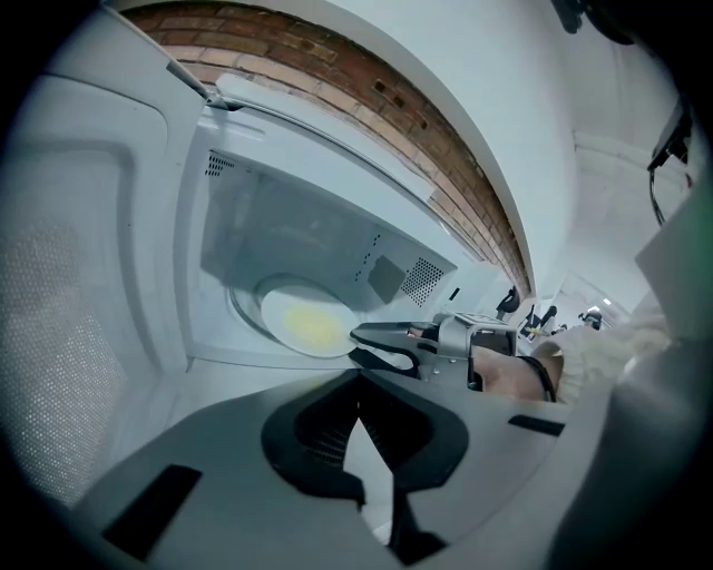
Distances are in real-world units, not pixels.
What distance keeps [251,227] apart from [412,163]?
1.764 feet

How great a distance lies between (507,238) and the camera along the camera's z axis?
3.044ft

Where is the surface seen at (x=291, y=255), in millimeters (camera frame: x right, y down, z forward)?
(-146, -70, 359)

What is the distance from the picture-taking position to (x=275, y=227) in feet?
1.060

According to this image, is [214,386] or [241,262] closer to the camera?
[214,386]

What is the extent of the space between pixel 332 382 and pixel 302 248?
0.328 m

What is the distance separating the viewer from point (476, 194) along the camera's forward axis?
0.641 meters

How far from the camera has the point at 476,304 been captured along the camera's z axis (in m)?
0.228

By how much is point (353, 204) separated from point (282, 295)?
21.9 cm

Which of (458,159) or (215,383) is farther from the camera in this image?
(458,159)

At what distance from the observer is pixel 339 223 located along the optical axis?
0.370 metres

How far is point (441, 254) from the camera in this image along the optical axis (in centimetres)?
18.3

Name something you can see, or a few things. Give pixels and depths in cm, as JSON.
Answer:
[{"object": "microwave", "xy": [335, 223], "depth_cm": 36.7}]

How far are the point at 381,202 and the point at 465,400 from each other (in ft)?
0.463

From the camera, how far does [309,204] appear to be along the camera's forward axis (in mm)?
330

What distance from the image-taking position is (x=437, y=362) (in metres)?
0.131

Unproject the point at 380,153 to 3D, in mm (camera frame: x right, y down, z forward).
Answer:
(18, -99, 105)

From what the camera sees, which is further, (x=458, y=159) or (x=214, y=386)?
(x=458, y=159)
